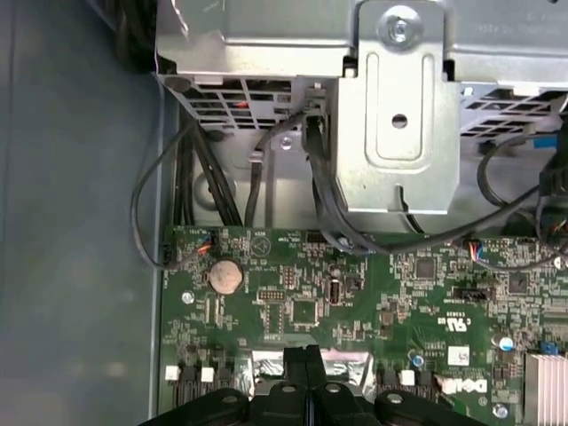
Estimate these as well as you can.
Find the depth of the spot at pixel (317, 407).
103 mm

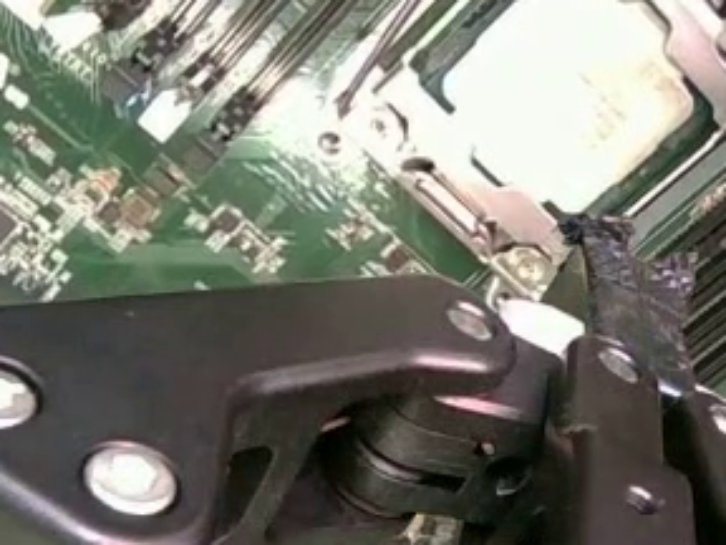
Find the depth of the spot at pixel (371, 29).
218 mm

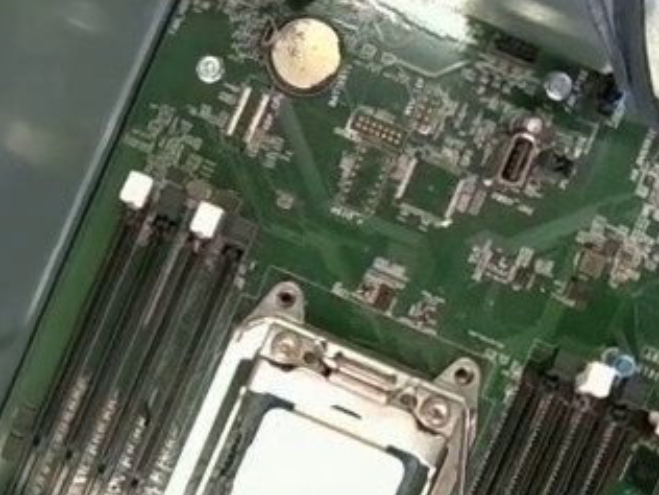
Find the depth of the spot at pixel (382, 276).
242 mm

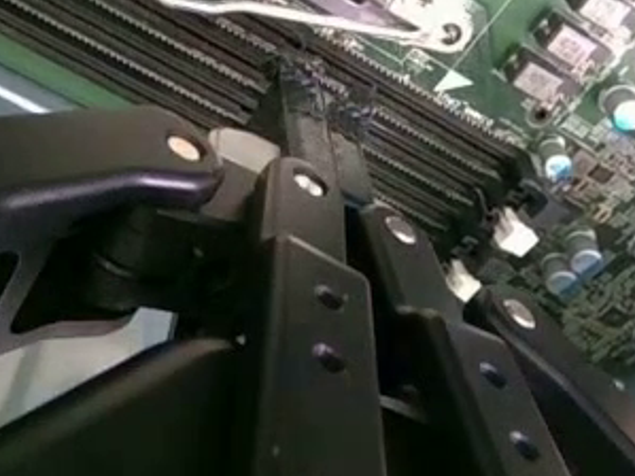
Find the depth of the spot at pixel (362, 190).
133 mm

